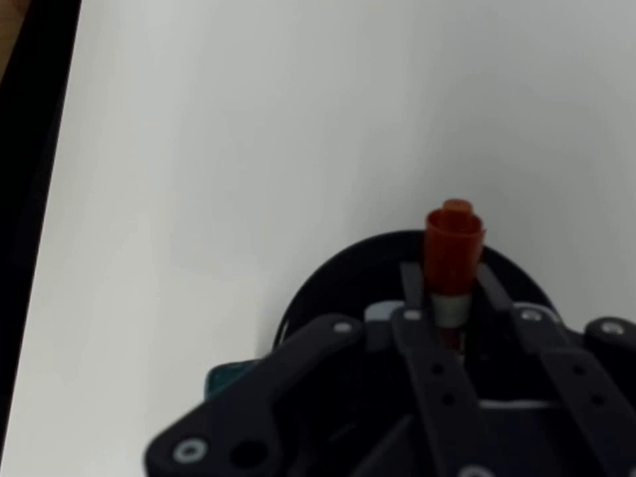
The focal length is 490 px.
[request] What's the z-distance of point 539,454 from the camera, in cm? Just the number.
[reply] 8.1
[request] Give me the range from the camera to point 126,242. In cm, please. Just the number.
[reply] 28.5
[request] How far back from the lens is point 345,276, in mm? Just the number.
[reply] 176
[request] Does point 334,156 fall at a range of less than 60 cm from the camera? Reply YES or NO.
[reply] YES
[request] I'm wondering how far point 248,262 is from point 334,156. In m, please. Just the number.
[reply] 0.082
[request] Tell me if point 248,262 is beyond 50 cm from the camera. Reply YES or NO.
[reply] NO
